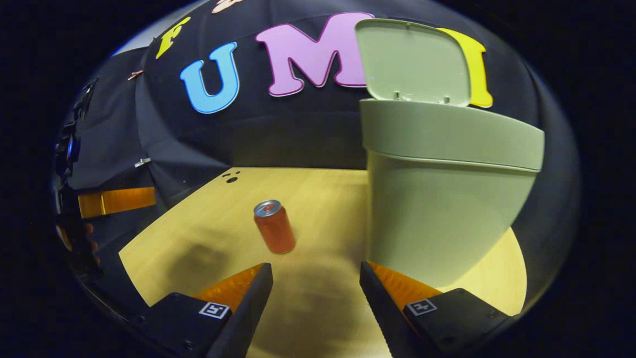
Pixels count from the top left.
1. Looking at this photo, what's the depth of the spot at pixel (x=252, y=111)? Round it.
About 22 in
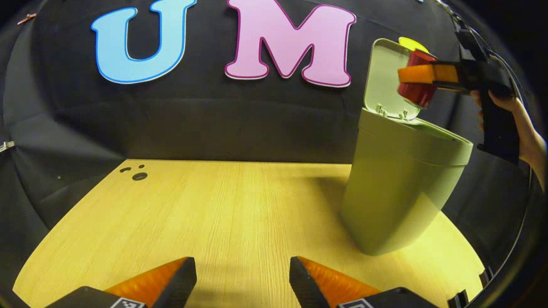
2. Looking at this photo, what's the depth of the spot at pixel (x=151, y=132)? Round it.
About 23 in
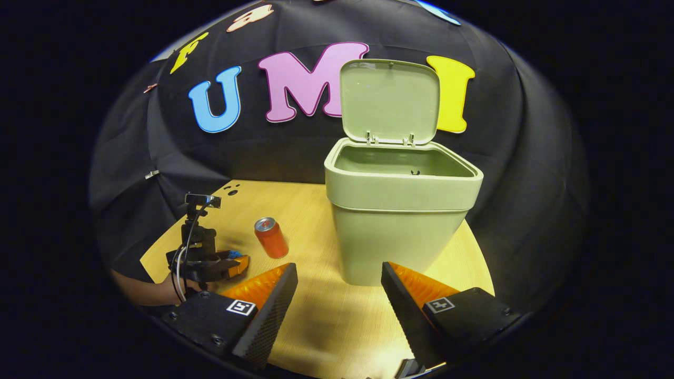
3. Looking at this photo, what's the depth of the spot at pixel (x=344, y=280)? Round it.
About 12 in
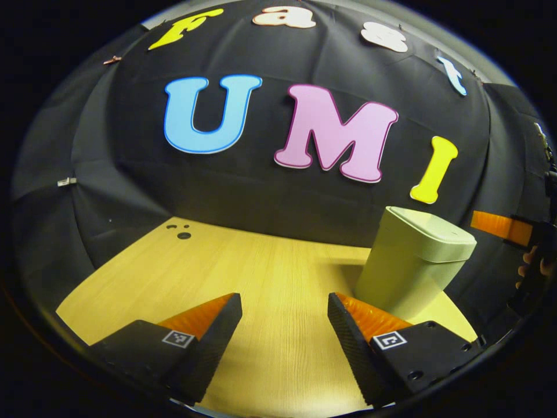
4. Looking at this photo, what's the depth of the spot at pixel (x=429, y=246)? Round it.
About 8 in
